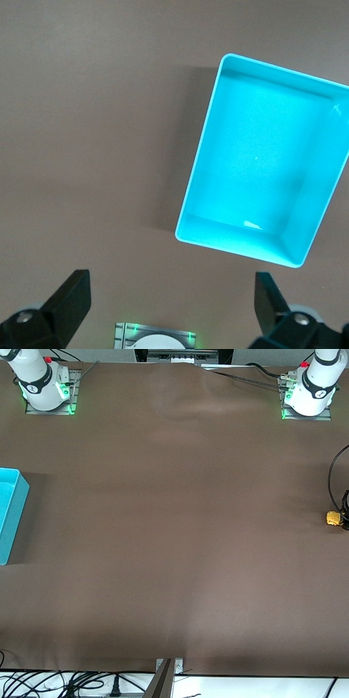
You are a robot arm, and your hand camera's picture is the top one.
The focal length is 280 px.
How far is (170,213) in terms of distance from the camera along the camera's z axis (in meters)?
0.592

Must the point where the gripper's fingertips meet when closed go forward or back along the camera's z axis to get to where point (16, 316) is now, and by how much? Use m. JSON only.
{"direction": "back", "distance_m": 0.055}

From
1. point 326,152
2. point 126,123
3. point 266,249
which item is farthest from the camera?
point 126,123

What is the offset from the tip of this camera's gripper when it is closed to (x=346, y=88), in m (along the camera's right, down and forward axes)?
(0.252, -0.187, 0.231)

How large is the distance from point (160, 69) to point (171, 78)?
0.078 feet

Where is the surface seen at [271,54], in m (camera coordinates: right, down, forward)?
(0.175, -0.216, 0.493)

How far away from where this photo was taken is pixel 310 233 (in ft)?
1.499

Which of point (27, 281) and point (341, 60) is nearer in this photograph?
point (341, 60)

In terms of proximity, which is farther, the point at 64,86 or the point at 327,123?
the point at 64,86

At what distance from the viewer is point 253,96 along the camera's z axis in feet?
1.690

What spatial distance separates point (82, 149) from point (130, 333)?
45.9 cm

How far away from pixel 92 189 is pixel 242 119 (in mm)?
335

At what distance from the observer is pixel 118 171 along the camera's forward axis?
57.6 centimetres

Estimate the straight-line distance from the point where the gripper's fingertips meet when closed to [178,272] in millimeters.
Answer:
493

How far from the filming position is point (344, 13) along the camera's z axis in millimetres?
465

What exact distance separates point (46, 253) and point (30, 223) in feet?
0.250

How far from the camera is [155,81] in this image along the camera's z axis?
0.523 meters

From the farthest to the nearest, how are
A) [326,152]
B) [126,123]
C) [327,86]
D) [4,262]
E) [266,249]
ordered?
[4,262], [126,123], [266,249], [326,152], [327,86]

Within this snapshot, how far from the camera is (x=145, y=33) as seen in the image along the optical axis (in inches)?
19.77

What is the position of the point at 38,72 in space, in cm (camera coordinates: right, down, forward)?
(-25.0, -18.9, 53.5)

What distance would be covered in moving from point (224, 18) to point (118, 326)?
70.6 centimetres

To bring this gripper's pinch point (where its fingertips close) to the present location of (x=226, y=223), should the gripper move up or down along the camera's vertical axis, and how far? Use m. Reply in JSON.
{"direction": "down", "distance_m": 0.044}

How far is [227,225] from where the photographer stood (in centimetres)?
58.6

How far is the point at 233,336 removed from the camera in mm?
669

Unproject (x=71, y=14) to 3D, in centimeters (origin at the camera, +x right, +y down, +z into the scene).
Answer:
(-17.9, -28.1, 50.3)

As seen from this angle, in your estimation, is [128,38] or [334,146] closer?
[334,146]

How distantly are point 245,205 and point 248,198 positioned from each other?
1.7 centimetres
